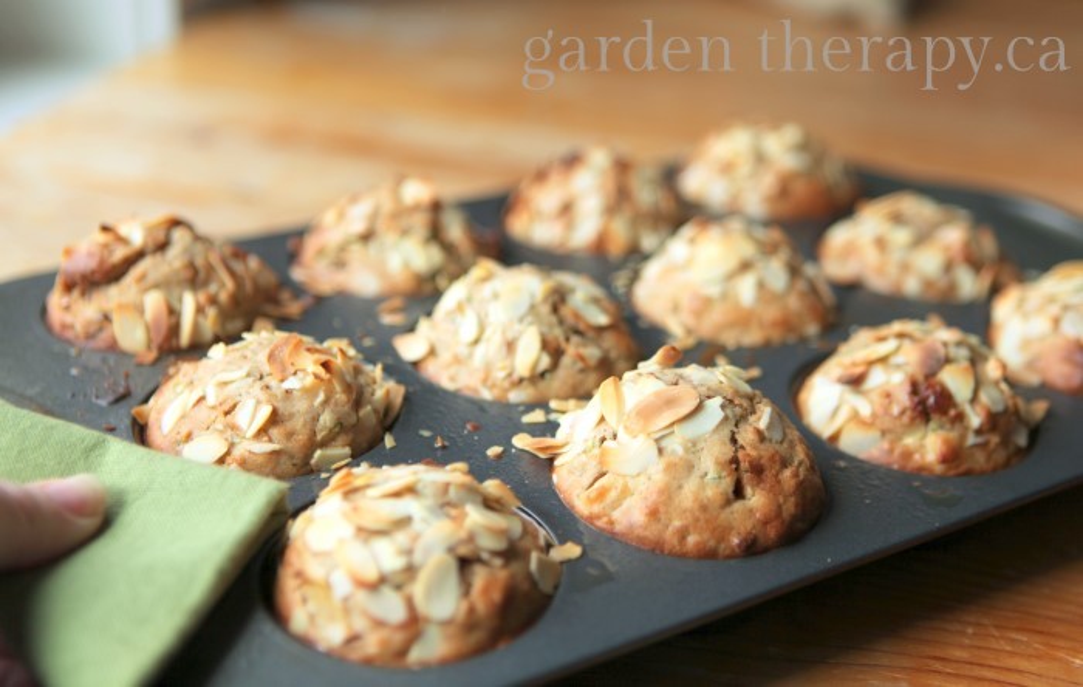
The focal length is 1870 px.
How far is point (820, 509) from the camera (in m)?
0.480
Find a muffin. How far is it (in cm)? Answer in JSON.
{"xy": [686, 464], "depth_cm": 46.6}
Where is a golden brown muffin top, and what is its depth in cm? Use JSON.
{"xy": [415, 565], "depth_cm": 42.3}
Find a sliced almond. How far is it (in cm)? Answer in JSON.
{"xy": [661, 409], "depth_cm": 47.1}
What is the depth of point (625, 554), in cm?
45.6
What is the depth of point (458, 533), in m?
0.429
